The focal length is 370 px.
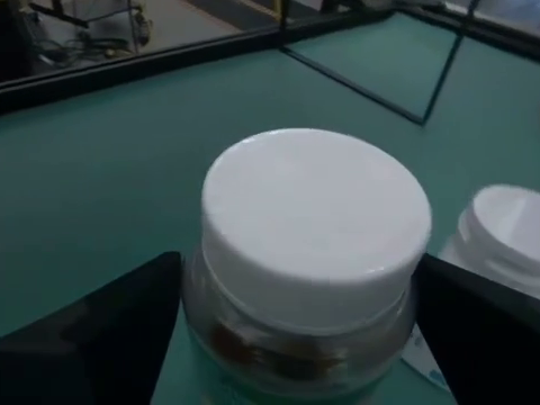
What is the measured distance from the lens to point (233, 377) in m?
0.09

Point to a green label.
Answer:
(255, 394)

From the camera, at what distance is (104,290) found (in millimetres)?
78

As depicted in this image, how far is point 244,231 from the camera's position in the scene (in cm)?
7.3

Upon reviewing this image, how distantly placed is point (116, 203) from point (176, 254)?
144mm

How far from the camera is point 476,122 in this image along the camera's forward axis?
1.162 feet

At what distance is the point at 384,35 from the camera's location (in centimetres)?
51.3

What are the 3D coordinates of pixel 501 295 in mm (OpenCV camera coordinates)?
(48, 19, 75)

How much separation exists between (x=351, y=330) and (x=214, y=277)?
1.26 inches

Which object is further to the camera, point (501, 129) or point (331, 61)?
point (331, 61)

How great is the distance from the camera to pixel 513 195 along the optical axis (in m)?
0.14

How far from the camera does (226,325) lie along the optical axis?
8.3 centimetres

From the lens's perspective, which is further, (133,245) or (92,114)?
(92,114)

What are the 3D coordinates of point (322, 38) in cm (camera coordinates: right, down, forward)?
(6.9, -21.6, 48.3)

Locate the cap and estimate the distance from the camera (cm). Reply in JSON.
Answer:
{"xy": [308, 214], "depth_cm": 7.7}

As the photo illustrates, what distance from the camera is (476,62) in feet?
1.52

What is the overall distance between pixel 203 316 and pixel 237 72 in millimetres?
344

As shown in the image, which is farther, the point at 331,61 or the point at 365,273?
the point at 331,61

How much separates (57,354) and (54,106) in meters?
0.31
